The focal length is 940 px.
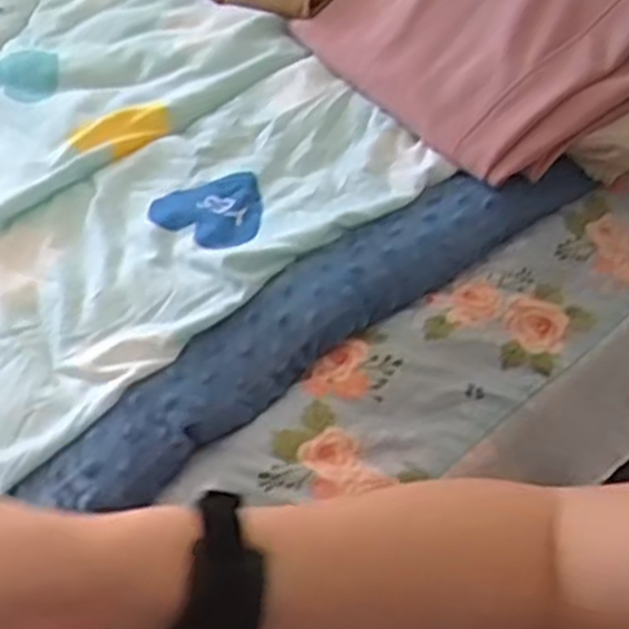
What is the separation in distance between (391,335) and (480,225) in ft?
0.366

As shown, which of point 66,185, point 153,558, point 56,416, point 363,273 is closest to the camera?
point 153,558

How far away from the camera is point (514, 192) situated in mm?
676

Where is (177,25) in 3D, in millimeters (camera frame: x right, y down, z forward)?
(-123, -261, 829)

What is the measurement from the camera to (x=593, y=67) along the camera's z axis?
0.671 m

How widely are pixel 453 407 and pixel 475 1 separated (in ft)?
1.059

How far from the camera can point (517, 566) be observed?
42.4cm

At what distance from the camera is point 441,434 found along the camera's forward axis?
60.4 centimetres

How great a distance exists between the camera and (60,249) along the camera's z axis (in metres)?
0.654

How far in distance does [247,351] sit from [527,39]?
312 millimetres

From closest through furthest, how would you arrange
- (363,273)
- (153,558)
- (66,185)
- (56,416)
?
(153,558)
(56,416)
(363,273)
(66,185)

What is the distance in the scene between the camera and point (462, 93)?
691 millimetres

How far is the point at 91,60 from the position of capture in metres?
0.806

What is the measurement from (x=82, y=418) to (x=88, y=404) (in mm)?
11

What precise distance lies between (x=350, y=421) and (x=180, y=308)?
0.130m

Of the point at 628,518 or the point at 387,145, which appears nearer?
the point at 628,518

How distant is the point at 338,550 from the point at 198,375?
194mm

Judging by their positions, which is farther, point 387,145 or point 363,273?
point 387,145

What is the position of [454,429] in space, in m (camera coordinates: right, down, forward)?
(0.090, 0.073, 0.608)

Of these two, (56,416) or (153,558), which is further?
(56,416)

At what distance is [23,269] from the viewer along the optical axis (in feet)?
2.130

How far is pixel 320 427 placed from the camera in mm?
585

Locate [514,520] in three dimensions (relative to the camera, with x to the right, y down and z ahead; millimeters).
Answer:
(89, 92, 427)
